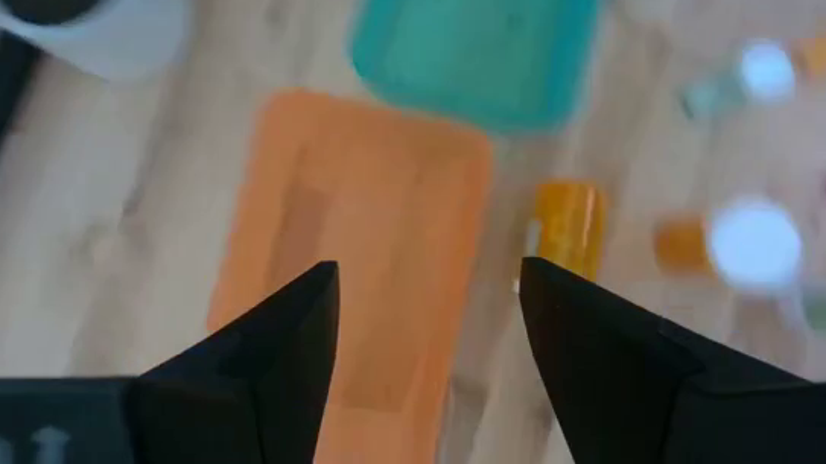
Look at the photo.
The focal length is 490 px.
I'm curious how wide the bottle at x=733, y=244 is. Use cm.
4.0

